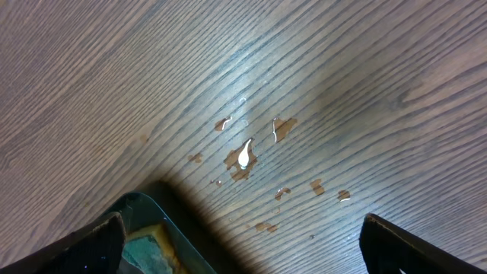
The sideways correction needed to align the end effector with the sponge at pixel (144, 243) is 10 centimeters left.
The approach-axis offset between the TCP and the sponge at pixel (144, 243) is 11 centimeters.
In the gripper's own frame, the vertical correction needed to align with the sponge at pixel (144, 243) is 14 centimeters down.
